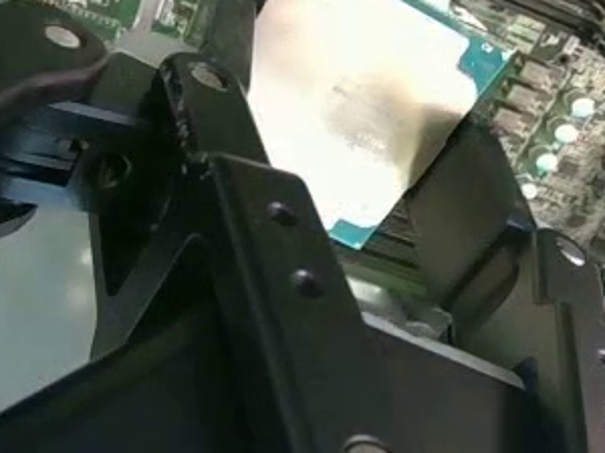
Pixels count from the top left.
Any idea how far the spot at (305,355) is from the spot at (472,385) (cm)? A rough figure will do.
Close to 3 cm.
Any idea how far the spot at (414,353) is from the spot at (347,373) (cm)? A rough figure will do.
Close to 2 cm.
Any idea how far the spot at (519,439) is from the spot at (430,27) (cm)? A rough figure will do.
Close to 8 cm.
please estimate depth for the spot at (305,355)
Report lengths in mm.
Estimated at 71 mm.
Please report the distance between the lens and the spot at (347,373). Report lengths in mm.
Maybe 72 mm.
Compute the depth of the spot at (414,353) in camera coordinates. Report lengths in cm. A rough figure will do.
It's about 9 cm away.
